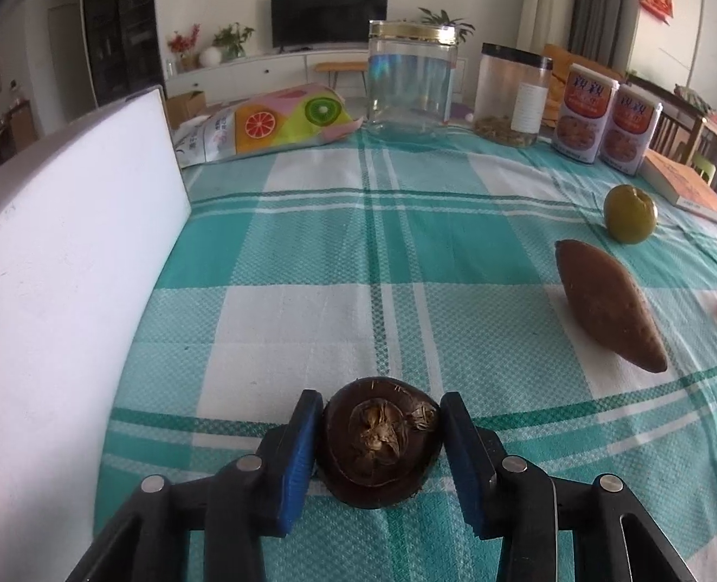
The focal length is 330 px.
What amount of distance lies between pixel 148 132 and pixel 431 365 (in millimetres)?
201

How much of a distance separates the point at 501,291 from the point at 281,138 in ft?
0.767

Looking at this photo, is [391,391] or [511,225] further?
[511,225]

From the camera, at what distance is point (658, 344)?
4.50 inches

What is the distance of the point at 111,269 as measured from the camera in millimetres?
130

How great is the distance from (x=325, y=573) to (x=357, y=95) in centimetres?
258.0

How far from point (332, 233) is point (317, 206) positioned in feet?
0.110

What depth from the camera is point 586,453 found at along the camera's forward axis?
103 millimetres

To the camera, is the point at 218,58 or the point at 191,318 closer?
the point at 191,318

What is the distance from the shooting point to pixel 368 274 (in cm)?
17.5

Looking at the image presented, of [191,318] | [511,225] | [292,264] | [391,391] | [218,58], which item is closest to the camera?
[391,391]

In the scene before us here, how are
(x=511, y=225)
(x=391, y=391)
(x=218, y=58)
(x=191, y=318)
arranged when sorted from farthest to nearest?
1. (x=218, y=58)
2. (x=511, y=225)
3. (x=191, y=318)
4. (x=391, y=391)

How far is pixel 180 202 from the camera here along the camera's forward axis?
20.4 cm

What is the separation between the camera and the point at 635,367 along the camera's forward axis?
129 millimetres

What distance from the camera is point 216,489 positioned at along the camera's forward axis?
2.42 inches

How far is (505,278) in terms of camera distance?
174 millimetres

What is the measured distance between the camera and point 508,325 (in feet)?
0.496

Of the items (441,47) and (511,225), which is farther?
(441,47)

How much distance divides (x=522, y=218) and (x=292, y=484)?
0.223m

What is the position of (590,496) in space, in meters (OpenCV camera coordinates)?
(0.057, 0.051, 0.057)

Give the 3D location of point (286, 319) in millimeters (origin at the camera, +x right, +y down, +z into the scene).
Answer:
(-34, 13, 155)

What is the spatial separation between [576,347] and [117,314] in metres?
0.229

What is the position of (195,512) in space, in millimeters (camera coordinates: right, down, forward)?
(-40, 52, 60)
